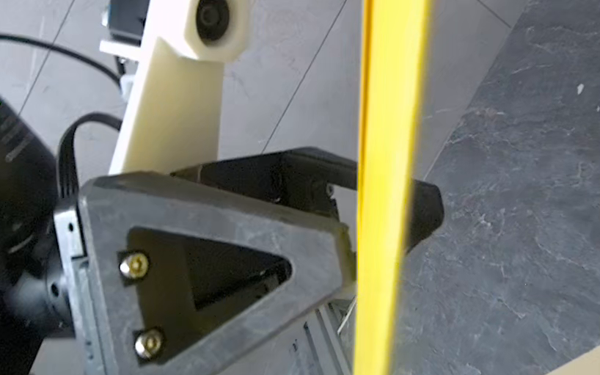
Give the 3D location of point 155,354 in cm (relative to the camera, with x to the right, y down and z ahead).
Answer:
(-4.1, 4.5, 15.5)

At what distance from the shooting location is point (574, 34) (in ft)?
1.501

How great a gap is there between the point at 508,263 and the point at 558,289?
59 millimetres

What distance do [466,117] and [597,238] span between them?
0.241 m

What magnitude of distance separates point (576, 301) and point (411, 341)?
19.4cm

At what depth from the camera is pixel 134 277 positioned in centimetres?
15.1

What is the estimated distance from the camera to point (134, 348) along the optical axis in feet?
0.500

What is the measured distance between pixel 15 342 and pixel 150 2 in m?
0.152

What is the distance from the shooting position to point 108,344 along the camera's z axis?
15.1 centimetres

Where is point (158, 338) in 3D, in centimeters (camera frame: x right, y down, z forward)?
(-4.0, 4.1, 15.5)

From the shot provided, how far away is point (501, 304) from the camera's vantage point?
1.391 ft

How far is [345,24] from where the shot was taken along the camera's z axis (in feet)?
1.952

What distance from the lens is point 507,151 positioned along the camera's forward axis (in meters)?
0.485

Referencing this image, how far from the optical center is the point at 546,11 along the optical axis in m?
0.510

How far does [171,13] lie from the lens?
0.591 feet

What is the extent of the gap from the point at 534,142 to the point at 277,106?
1.004 ft

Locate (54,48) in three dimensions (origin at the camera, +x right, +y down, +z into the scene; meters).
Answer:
(-0.254, -0.139, 0.548)

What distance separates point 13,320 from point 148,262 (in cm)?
11.4
